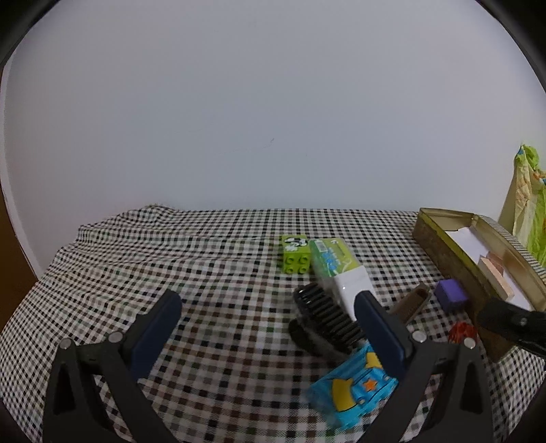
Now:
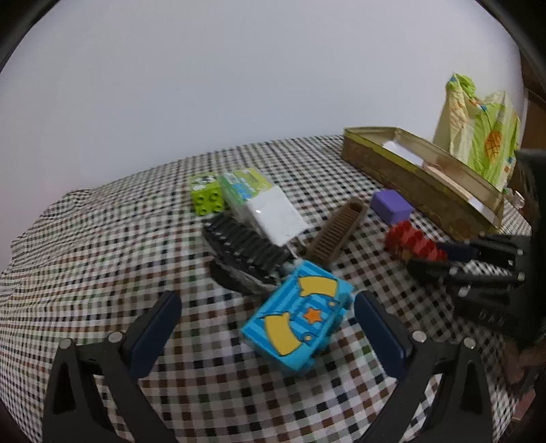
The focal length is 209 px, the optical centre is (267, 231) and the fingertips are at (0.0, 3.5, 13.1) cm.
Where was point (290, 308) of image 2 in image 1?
[354, 375]
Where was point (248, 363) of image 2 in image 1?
[301, 411]
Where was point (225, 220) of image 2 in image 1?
[316, 290]
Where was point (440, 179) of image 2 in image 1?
[487, 272]
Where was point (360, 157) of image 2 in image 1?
[426, 239]
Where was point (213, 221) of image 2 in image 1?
[305, 288]
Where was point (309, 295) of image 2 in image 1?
[371, 367]
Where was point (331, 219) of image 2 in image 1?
[400, 302]
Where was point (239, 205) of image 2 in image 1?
[326, 275]
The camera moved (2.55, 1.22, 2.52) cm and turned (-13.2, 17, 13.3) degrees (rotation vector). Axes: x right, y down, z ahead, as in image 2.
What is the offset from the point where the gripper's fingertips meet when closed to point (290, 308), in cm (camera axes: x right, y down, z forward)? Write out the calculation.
Same point in image 1: (354, 375)
Lens distortion: too large to triangulate
Depth by eye ≈ 10.8 cm
Right of the camera ≈ 1.2 cm
Down from the camera ≈ 4.2 cm
From the fingertips = (right, down, depth) − fingertips = (1.2, 4.2, 10.8) − (0.0, 3.5, 13.1) = (1.2, 0.7, -2.3) cm
If I closed now, would that point be between the fingertips? yes
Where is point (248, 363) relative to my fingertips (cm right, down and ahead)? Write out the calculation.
Same point in image 1: (301, 411)
Lens distortion: too large to triangulate
Depth by eye ≈ 11.1 cm
Right of the camera ≈ -1.2 cm
Down from the camera ≈ 8.2 cm
From the fingertips = (right, down, depth) − fingertips = (-1.2, 8.2, 11.1) − (0.0, 3.5, 13.1) = (-1.2, 4.7, -2.0) cm
If I closed now, would that point be between the fingertips? no
